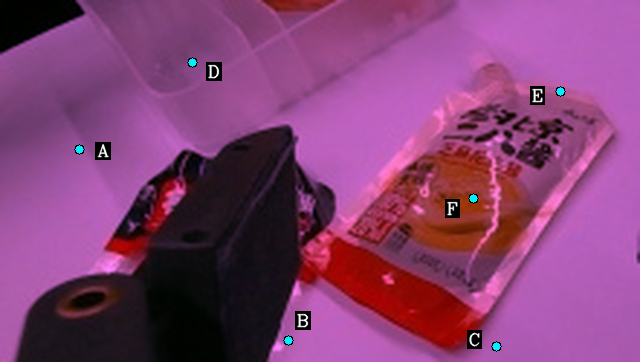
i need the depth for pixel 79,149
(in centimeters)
44.6
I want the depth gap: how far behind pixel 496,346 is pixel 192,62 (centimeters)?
23.0
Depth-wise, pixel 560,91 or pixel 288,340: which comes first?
pixel 288,340
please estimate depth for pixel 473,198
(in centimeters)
28.3
